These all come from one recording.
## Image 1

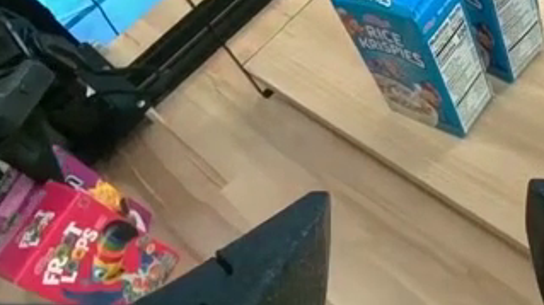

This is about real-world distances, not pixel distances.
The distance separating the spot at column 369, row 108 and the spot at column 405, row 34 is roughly 5 inches.
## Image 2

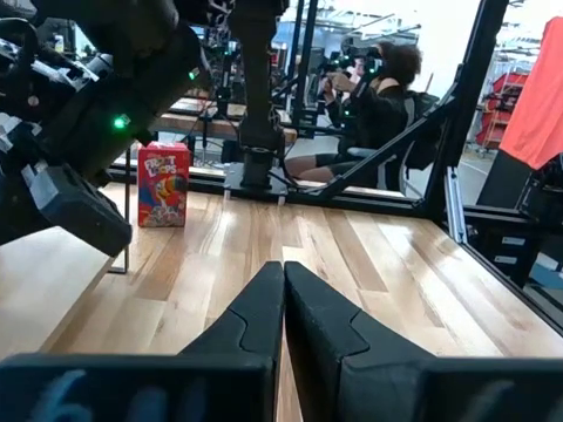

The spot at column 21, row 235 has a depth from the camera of 10 inches.
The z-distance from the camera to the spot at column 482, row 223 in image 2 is 32 inches.
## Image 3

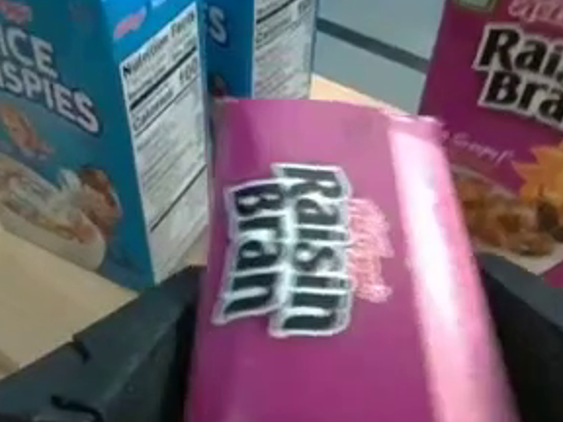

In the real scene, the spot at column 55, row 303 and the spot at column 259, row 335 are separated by 7 inches, point to point.
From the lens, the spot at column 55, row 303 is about 9 inches away.
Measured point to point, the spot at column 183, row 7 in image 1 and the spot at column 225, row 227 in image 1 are 15 inches apart.
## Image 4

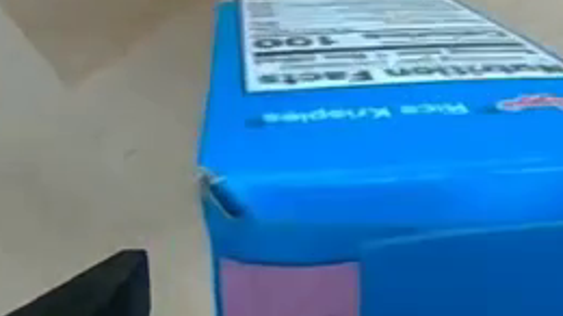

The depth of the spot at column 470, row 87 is 3 inches.
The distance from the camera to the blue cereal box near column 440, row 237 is 2 inches.
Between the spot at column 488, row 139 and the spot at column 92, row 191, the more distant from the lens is the spot at column 92, row 191.
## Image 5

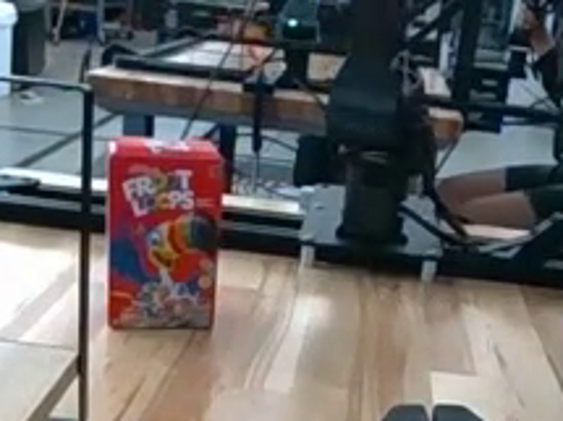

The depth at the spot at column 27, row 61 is 205 inches.
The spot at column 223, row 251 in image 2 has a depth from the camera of 21 inches.
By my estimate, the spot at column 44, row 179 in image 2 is 8 inches from the camera.
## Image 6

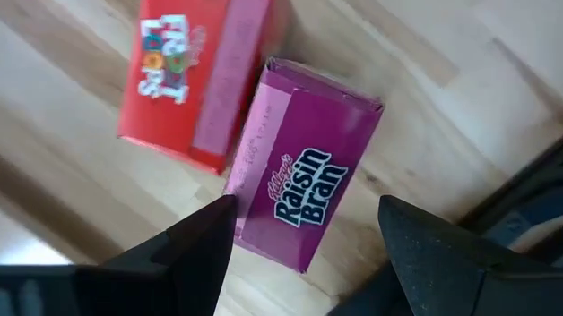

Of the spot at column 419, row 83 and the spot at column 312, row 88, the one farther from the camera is the spot at column 419, row 83.
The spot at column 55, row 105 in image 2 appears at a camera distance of 9 inches.
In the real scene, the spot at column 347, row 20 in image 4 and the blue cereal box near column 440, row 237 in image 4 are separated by 2 inches, point to point.
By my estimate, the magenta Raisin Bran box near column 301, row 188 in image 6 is 4 inches from the camera.
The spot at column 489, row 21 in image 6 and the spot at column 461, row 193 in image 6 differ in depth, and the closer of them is the spot at column 489, row 21 in image 6.
